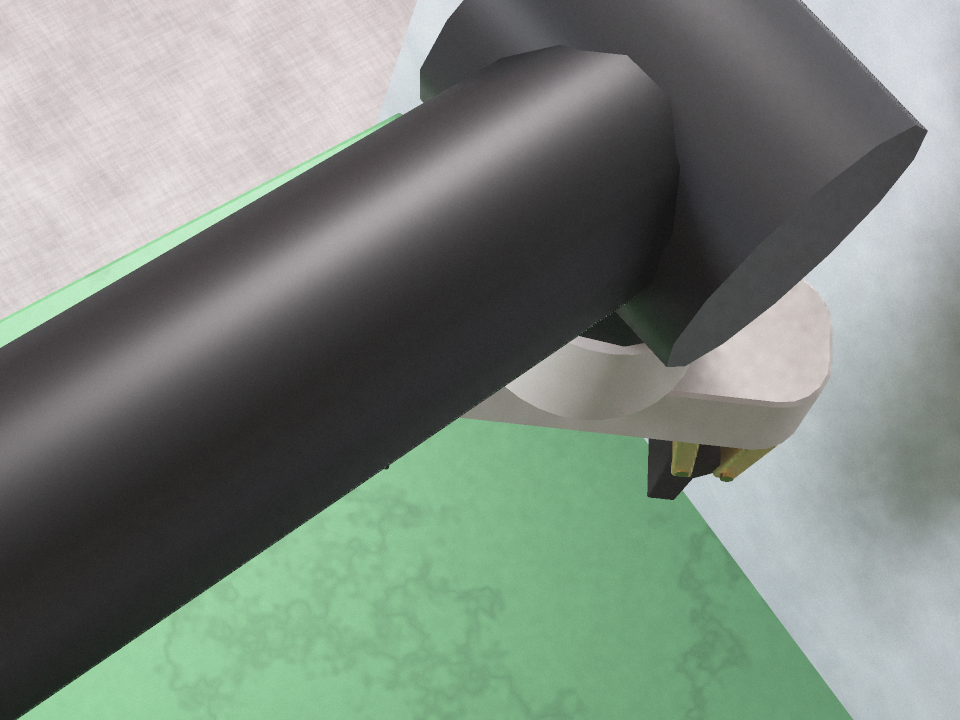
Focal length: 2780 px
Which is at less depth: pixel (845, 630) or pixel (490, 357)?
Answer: pixel (490, 357)
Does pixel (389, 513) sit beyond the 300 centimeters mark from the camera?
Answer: no
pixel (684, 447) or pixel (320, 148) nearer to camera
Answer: pixel (684, 447)
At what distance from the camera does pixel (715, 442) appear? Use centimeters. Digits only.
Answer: 86.1
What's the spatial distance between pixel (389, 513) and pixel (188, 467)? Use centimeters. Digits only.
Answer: 53.1
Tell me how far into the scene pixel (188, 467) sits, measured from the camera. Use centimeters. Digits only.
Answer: 58.3
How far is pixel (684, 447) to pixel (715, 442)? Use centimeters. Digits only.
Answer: 2.8
